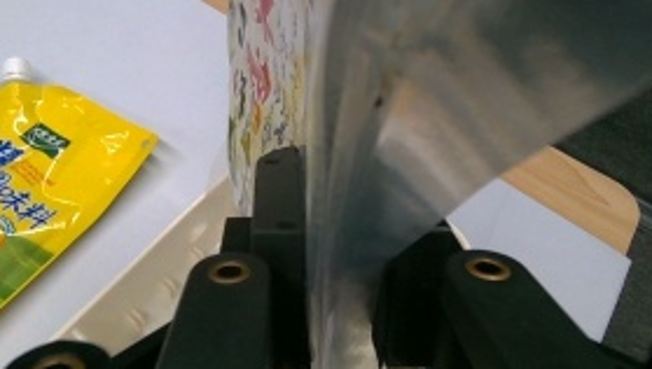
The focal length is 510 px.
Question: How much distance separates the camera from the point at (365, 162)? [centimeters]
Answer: 6.5 cm or so.

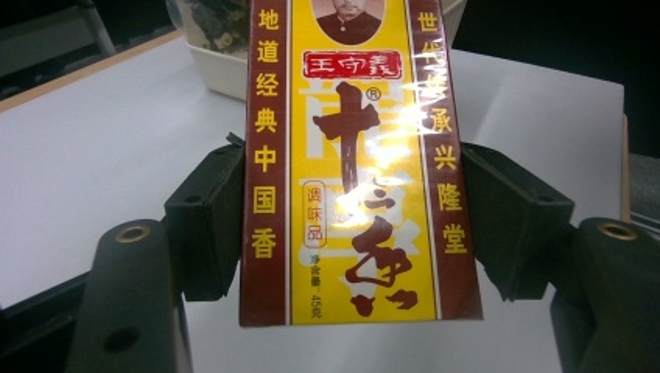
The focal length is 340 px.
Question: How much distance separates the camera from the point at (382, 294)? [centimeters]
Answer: 7.5 cm or so.

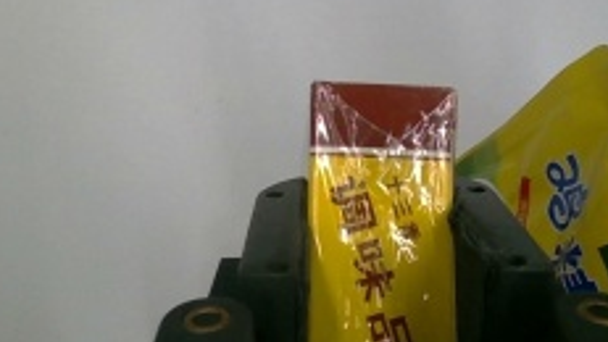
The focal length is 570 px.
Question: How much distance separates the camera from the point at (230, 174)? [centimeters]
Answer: 29.5 cm or so.

